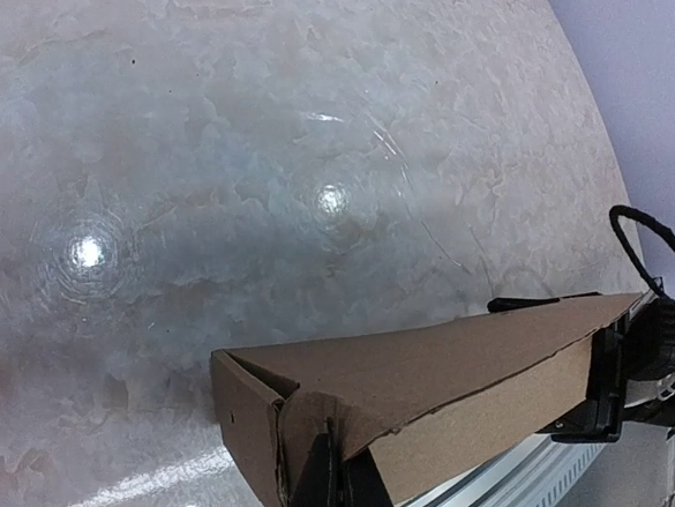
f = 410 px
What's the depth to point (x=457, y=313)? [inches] Roughly 12 in.
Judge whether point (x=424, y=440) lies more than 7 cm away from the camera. Yes.
